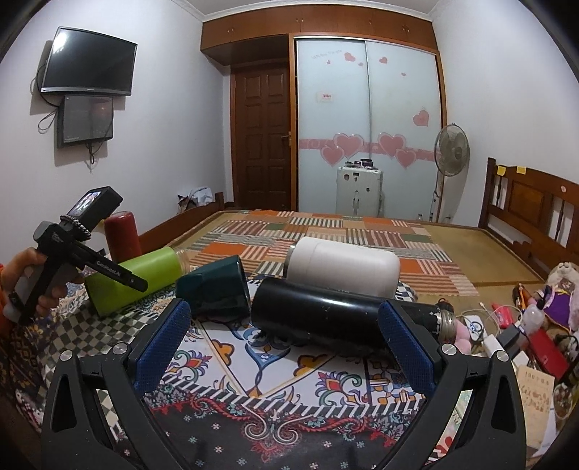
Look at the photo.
Looking through the camera, the black cup at <325, 315> is about 0.19 m away.
Looking through the camera, the table at <290, 398> is about 0.16 m away.
Looking through the camera, the spot at pixel <428, 207> is about 1.88 m away.
Looking through the camera, the spot at pixel <396, 148> is about 1.77 m away.
